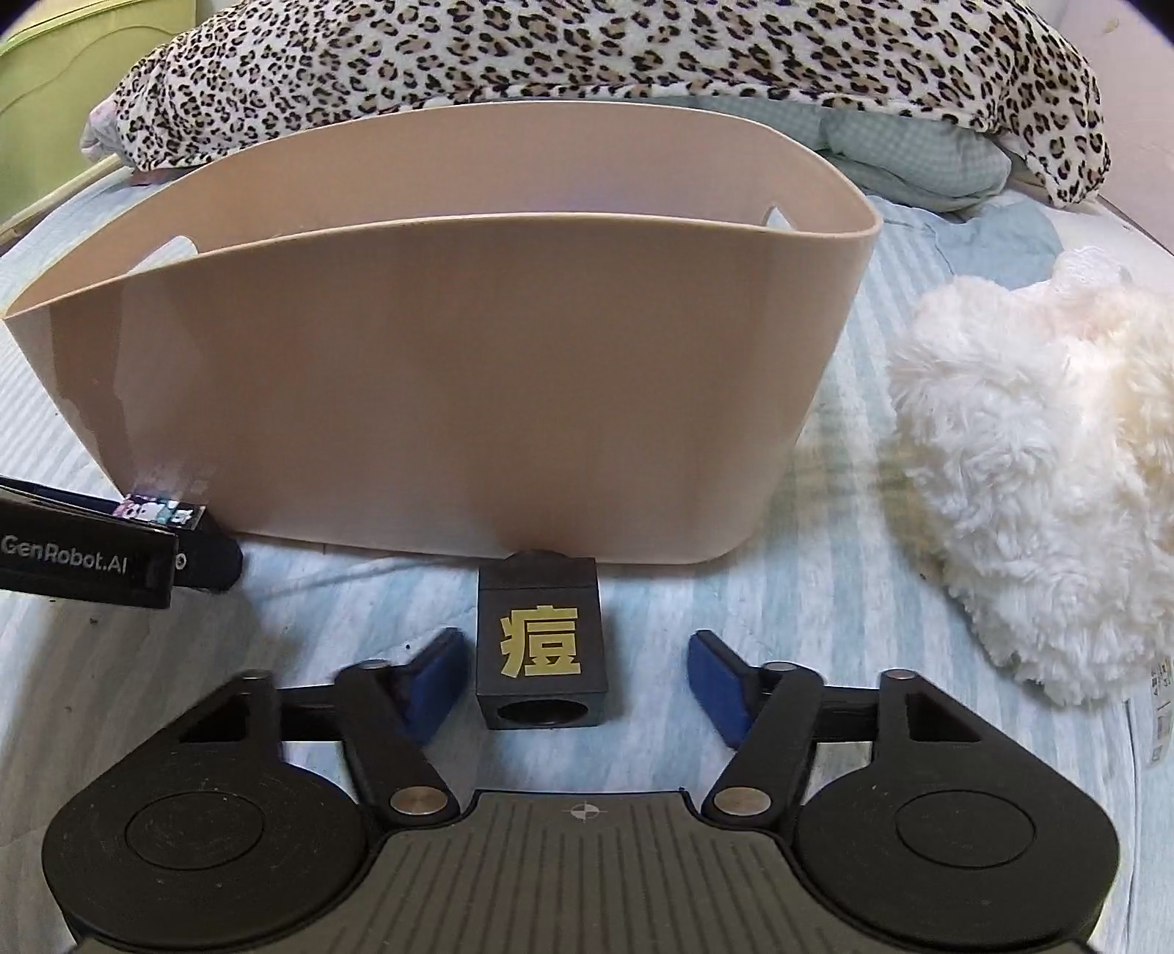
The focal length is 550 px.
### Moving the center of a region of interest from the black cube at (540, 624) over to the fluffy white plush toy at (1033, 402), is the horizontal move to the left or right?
right

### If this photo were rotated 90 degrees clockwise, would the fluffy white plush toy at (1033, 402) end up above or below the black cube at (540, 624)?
below

